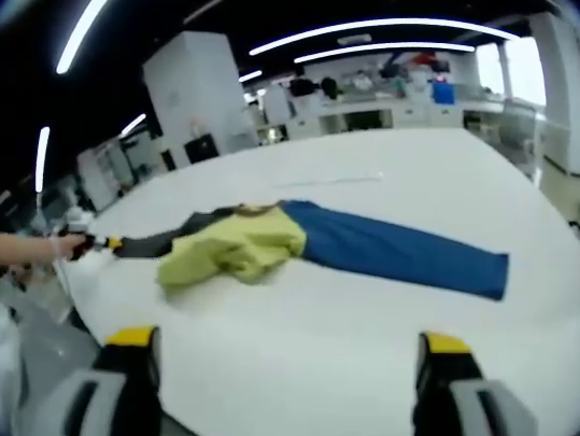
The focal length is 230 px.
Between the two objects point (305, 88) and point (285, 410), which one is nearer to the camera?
point (285, 410)

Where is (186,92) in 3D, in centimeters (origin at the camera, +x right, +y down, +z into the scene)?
(-139.5, -174.2, 251.5)

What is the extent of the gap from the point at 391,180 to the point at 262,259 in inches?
14.46

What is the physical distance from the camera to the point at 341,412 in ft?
0.458

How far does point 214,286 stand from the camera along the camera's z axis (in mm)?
335

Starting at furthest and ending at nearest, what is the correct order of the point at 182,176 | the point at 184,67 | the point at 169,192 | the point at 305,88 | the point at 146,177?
the point at 146,177 → the point at 305,88 → the point at 184,67 → the point at 182,176 → the point at 169,192

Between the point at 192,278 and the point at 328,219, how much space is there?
26.3 centimetres

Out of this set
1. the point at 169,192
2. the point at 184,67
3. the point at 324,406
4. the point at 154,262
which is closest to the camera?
the point at 324,406

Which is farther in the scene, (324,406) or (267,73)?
(267,73)

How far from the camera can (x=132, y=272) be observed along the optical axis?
0.435 metres

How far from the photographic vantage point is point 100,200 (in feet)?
14.152

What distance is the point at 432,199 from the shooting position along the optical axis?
1.265ft

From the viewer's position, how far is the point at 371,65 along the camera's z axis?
15.593ft

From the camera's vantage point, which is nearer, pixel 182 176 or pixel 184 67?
pixel 182 176

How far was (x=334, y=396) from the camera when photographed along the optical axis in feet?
0.512

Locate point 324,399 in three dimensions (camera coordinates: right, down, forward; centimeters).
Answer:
(3.3, 16.5, 15.5)

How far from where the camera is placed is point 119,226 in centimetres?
81.6

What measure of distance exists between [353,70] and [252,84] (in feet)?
8.901

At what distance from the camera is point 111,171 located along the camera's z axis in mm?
4547

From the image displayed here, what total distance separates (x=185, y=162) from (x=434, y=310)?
350.5 cm

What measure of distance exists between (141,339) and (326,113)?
270.8cm

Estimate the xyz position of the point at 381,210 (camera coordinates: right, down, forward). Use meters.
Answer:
(0.173, -0.015, 0.403)

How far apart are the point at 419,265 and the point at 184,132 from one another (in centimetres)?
334.9
